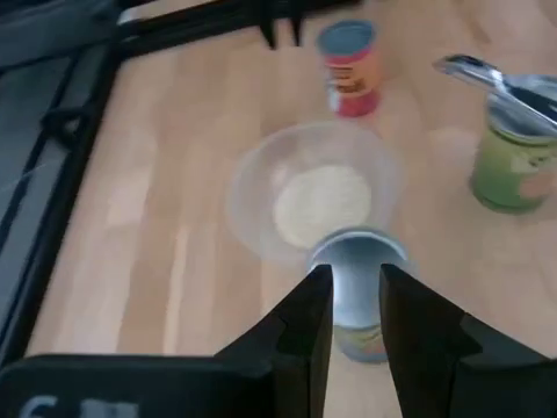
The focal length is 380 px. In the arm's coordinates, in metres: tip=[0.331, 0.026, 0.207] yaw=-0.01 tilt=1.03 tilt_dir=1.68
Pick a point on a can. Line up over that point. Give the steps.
Can: pixel (347, 36)
Where the gripper would land: (393, 415)
Offset right in the picture ~ 0.000 m
Offset up in the picture ~ 0.336 m
Picture right, in the arm's axes = (cos(yaw), sin(yaw)) = (cos(-0.01), sin(-0.01)) = (1.000, -0.010)
Picture up, in the arm's axes = (-sin(yaw), cos(yaw)) = (0.010, 1.000)
Move = offset right * picture right + offset up * picture up = 0.000 * (1.000, -0.010) + 0.336 * (0.010, 1.000) = (0.003, 0.336) m
New position = tip + move = (0.331, 0.026) + (0.003, 0.336) = (0.334, 0.362) m
Length of the move = sqrt(0.003**2 + 0.336**2) = 0.336 m
Lined up before the move (within 0.02 m)? 0.336 >= 0.02, so no
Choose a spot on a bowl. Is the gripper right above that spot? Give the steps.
Bowl: pixel (317, 156)
Where the gripper would land: (393, 415)
Offset right in the picture ~ -0.047 m
Offset up in the picture ~ 0.237 m
Picture right, in the arm's axes = (cos(yaw), sin(yaw)) = (cos(-0.01), sin(-0.01)) = (1.000, -0.010)
Picture up, in the arm's axes = (-sin(yaw), cos(yaw)) = (0.010, 1.000)
Move = offset right * picture right + offset up * picture up = -0.047 * (1.000, -0.010) + 0.237 * (0.010, 1.000) = (-0.045, 0.237) m
New position = tip + move = (0.331, 0.026) + (-0.045, 0.237) = (0.286, 0.263) m
Length of the move = sqrt((-0.045)**2 + 0.237**2) = 0.241 m
Lined up (within 0.02 m)? 0.241 >= 0.02, so no
